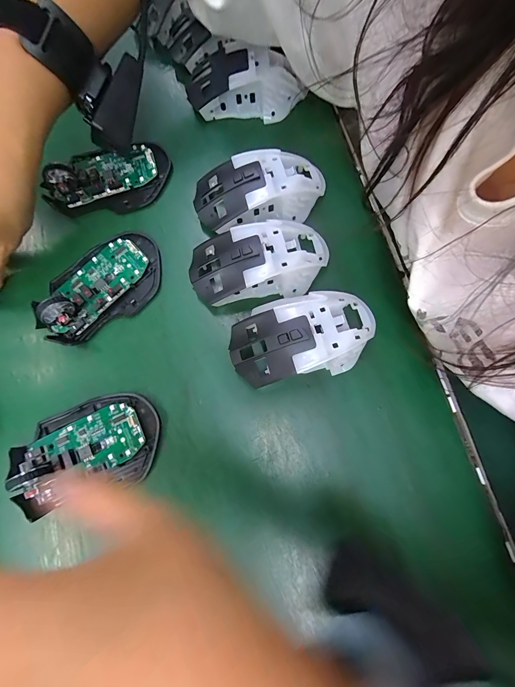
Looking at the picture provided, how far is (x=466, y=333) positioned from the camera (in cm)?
19.1

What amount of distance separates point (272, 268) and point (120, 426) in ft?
0.557

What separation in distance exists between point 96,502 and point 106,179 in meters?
0.277

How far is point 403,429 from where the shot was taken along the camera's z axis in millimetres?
235

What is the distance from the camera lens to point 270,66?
27.3 cm

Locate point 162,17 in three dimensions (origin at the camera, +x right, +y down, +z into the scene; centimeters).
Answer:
(-9.7, -33.3, 30.2)

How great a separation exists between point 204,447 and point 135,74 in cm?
31.7

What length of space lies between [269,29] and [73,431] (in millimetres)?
358

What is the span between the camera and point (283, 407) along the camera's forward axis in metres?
0.241

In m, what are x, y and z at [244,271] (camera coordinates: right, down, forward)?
(-0.010, -0.054, 0.227)

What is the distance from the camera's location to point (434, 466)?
0.230 metres

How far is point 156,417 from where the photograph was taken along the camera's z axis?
23.7 centimetres

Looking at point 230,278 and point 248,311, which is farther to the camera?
point 248,311

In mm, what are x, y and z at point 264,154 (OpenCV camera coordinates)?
(6, -159, 249)

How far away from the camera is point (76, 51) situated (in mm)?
211

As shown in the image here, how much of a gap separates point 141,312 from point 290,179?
0.169m

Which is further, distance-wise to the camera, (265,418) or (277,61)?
(277,61)

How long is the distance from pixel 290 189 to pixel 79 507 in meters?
0.248

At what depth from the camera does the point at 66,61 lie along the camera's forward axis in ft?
0.689

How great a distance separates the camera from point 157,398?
9.52 inches
